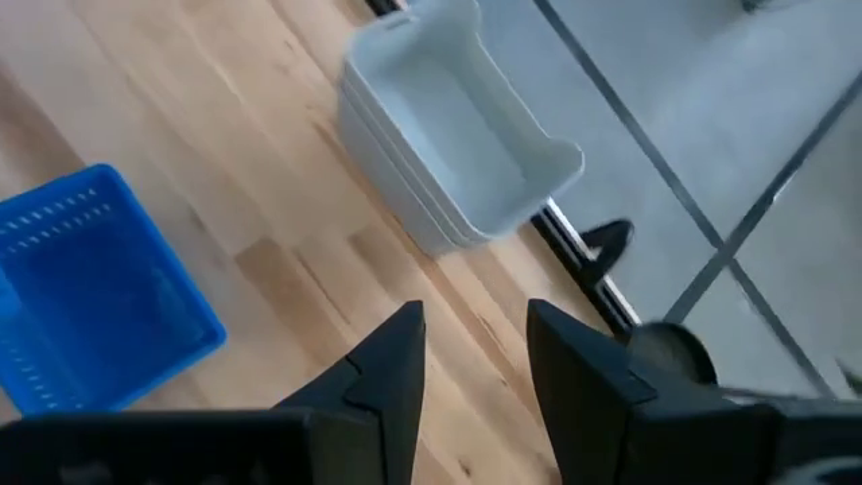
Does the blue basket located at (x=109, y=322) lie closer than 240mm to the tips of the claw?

No

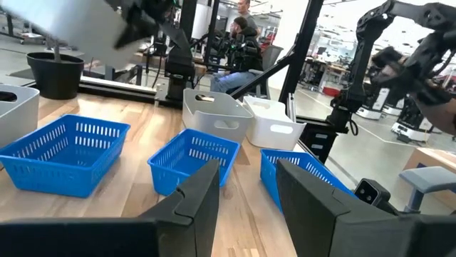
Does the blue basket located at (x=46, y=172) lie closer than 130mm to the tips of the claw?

No

